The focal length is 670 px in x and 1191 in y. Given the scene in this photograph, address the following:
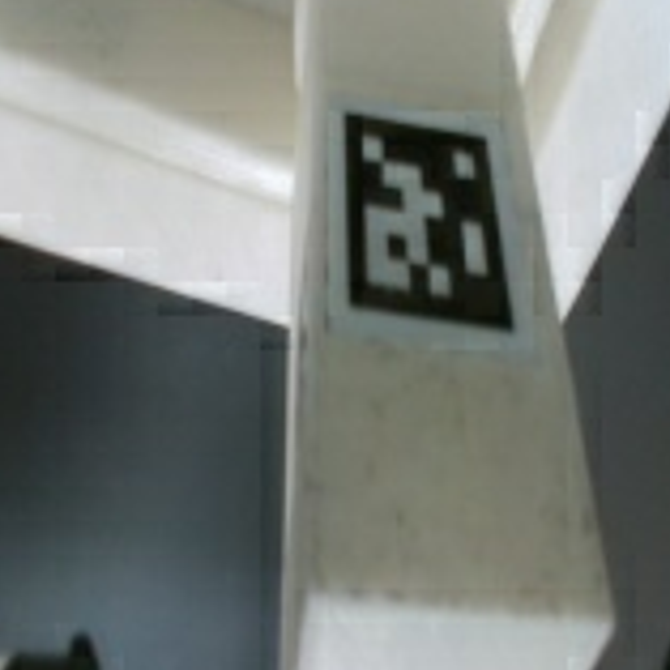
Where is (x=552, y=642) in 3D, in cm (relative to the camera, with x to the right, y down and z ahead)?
(2.3, 1.8, 7.2)

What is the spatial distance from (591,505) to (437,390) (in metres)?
0.02

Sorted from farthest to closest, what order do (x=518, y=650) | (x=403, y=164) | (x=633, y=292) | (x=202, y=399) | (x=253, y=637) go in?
(x=253, y=637) > (x=202, y=399) > (x=633, y=292) > (x=403, y=164) > (x=518, y=650)

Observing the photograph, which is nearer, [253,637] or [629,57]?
[629,57]

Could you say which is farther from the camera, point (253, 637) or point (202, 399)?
point (253, 637)

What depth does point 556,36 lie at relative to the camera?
122 mm

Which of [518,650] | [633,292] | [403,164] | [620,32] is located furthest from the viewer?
[633,292]

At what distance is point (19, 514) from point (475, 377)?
0.720 ft

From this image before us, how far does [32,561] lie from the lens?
0.27m

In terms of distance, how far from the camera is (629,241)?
186mm

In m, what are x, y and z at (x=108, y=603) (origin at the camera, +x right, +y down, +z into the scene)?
(-0.095, 0.063, 0.282)

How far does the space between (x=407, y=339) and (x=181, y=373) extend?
0.476ft

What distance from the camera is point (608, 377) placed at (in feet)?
0.70

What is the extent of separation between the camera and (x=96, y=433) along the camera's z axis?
0.23 meters

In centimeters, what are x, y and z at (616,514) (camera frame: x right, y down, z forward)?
(10.4, 3.7, 25.0)

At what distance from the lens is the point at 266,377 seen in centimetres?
21.5

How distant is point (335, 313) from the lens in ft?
0.27

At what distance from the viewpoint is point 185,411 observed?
8.78 inches

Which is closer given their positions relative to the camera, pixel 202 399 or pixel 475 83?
pixel 475 83

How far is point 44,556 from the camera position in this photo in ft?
0.87

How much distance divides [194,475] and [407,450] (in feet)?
0.58

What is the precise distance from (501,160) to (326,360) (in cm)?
3.4

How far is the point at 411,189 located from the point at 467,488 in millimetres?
28
